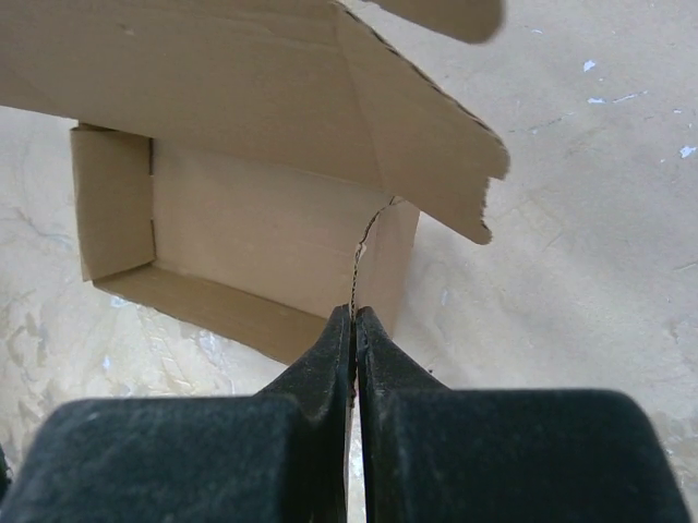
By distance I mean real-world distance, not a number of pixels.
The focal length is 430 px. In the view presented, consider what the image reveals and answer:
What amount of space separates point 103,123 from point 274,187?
0.296 feet

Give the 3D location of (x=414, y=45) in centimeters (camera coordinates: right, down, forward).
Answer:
(3.7, -14.1, 26.9)

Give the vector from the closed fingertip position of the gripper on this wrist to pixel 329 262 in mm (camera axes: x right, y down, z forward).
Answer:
(-14, -19, 91)

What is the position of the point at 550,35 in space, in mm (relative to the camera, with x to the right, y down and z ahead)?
(115, -137, 250)

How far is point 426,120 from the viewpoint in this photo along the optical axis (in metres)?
0.11

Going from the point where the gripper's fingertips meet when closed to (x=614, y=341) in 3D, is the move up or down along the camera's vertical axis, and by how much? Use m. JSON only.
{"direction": "down", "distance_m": 0.024}

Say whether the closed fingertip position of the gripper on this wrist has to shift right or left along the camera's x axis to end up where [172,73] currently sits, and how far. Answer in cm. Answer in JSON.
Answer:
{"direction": "left", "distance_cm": 6.4}

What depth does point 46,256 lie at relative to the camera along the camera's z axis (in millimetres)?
320

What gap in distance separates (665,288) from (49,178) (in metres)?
0.42

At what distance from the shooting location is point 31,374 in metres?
0.31

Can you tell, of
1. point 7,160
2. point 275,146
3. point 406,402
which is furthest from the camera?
point 7,160

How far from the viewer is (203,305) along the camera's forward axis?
250mm

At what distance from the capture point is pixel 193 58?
0.448ft

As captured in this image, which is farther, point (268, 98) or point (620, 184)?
point (620, 184)

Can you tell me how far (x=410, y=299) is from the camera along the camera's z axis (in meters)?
0.25

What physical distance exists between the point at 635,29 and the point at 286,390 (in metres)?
0.28

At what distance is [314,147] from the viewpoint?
15.7cm

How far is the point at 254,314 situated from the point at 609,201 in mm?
208

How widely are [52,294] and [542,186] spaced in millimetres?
346

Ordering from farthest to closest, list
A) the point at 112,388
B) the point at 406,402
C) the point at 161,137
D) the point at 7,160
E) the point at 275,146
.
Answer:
1. the point at 7,160
2. the point at 112,388
3. the point at 161,137
4. the point at 275,146
5. the point at 406,402

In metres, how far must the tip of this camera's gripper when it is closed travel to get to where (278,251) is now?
0.11

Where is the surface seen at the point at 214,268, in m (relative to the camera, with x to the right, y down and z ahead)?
(-0.089, 0.001, 0.269)

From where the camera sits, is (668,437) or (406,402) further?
(668,437)

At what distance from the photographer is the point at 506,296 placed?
0.24 m

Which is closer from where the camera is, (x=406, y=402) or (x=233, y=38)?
(x=406, y=402)

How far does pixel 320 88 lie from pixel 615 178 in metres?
0.19

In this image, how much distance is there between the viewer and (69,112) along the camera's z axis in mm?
211
